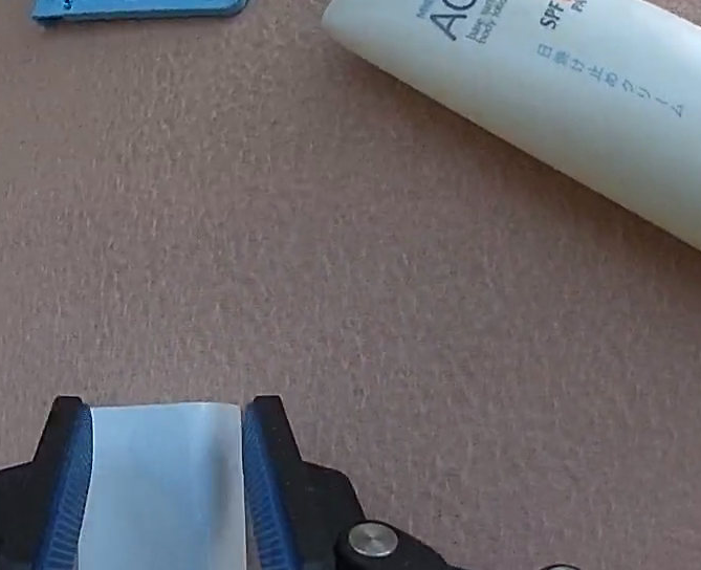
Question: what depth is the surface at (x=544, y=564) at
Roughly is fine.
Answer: 13 centimetres

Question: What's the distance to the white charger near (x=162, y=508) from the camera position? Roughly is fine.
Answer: 13 centimetres

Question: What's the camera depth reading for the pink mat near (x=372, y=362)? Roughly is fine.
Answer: 14 centimetres

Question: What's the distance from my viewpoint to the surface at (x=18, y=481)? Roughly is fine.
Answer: 9 centimetres

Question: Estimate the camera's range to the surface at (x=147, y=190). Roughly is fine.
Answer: 17 centimetres

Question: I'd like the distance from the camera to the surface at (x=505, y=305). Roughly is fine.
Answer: 14 centimetres

